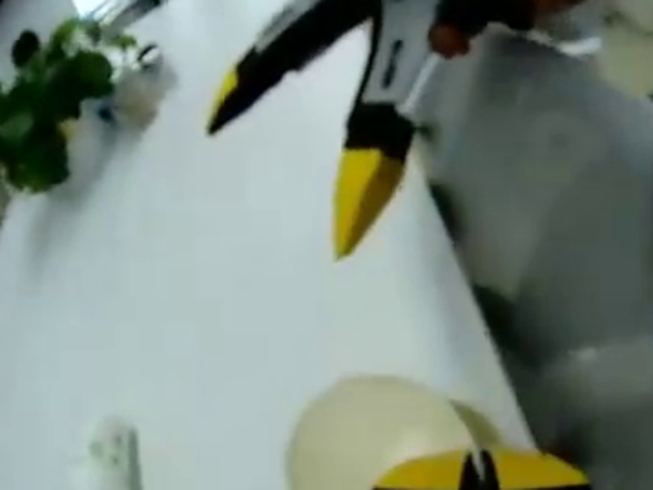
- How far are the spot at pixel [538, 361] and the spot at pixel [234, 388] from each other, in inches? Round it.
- about 10 in
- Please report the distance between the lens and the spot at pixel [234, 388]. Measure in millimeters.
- about 318 mm
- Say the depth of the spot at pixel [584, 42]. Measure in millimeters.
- about 652 mm
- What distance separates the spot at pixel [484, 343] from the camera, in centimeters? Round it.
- about 26 cm
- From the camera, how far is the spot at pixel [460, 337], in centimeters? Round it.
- about 27 cm
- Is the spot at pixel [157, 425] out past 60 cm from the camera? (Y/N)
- N
